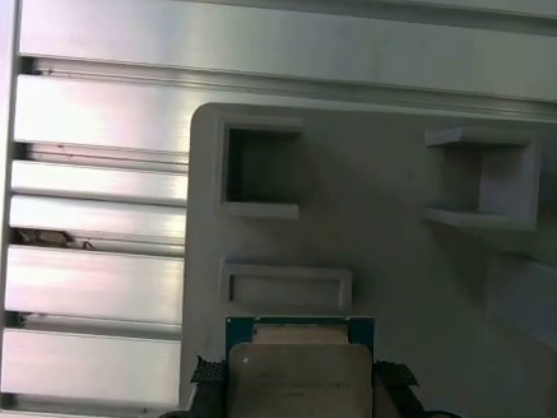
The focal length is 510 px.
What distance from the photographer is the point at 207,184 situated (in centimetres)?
22.9

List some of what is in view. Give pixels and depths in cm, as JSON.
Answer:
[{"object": "grey holder plate", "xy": [372, 207], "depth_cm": 23.3}, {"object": "cpu", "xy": [296, 403], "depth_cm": 15.1}]

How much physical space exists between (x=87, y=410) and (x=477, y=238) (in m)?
0.203

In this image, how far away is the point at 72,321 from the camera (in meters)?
0.240

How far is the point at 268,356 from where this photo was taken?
15.2cm

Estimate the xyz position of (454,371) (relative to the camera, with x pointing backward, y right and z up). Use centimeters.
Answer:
(-24.3, 8.3, -7.7)

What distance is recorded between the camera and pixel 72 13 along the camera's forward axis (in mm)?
226

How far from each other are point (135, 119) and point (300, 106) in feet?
0.251

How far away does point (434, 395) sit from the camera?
244 millimetres

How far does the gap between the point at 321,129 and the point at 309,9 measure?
5.7 cm

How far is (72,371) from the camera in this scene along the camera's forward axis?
24.0 centimetres

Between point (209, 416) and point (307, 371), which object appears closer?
point (209, 416)

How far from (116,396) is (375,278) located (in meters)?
0.135

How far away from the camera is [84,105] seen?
230 mm

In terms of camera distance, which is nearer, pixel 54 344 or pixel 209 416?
pixel 209 416

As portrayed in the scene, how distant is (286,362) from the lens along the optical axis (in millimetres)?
152

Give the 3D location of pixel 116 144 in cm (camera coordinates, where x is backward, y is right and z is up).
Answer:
(-23.2, -7.5, 3.0)
